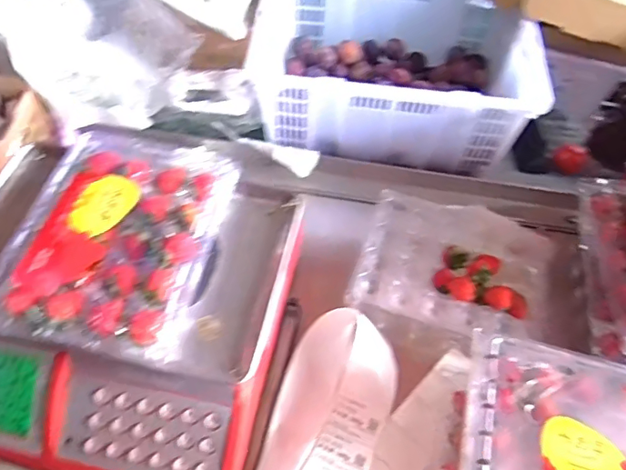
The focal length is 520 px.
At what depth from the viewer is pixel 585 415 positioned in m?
0.497

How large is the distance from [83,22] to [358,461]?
2.365 feet

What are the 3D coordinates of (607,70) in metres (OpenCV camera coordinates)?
(0.456, -0.255, 0.794)

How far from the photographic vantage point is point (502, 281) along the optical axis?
66.6 centimetres

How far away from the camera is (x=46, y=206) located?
49.3cm

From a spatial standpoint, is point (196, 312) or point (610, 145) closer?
point (196, 312)

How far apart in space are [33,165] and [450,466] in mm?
551

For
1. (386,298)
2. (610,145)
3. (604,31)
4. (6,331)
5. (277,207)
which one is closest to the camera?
(6,331)

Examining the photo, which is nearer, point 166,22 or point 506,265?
point 506,265

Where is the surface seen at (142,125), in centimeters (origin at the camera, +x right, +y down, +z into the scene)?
(-25.2, -16.2, 76.8)

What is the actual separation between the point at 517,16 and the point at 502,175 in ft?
0.743

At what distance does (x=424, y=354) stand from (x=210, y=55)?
54.4 centimetres

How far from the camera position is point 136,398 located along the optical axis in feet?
1.633

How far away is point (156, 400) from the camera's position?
0.497 metres

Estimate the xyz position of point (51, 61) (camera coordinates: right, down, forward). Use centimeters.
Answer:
(-38.1, -25.3, 76.0)

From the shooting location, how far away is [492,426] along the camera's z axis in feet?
1.531

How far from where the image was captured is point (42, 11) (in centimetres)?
75.3

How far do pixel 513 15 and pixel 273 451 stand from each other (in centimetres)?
66.8

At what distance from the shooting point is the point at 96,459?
0.500 metres

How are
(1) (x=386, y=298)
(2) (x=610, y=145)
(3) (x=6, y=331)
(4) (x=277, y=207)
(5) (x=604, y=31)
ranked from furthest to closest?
(2) (x=610, y=145) → (5) (x=604, y=31) → (1) (x=386, y=298) → (4) (x=277, y=207) → (3) (x=6, y=331)

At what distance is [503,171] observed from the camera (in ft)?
2.493

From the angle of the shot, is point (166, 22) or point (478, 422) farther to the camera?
point (166, 22)

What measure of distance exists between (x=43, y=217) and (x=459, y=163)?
21.23 inches
